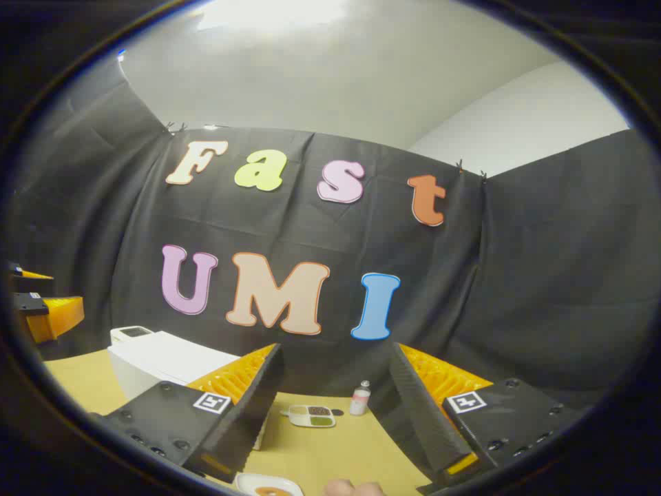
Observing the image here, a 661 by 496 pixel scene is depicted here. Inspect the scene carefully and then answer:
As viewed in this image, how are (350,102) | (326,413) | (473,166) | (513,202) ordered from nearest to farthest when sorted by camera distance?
(326,413), (513,202), (473,166), (350,102)

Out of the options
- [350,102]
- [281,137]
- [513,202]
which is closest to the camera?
[513,202]

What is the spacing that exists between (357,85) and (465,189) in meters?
1.415

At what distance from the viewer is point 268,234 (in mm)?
836

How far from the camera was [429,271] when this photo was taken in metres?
0.883

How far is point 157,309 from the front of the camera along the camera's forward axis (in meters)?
0.705

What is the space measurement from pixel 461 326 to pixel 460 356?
157 millimetres

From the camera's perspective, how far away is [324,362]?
791mm

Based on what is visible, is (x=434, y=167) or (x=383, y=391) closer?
(x=383, y=391)

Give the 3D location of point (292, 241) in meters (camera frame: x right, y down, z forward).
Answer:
(-0.149, -0.029, 0.848)

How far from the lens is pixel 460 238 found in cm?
89.6

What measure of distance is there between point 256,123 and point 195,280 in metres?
2.157

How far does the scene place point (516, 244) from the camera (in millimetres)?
664

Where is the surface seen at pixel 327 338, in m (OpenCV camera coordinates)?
(-0.015, 0.408, 0.810)

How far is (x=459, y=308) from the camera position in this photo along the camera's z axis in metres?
0.835

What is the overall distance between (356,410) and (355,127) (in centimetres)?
254.2

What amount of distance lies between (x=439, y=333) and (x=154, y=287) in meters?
1.283

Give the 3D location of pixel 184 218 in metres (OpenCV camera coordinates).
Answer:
(-0.639, -0.147, 0.804)

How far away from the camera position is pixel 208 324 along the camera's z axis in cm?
74.5

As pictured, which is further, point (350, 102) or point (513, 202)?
point (350, 102)

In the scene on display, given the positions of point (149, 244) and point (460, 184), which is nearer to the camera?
point (149, 244)

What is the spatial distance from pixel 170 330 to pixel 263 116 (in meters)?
2.319

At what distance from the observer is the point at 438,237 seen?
2.997 ft
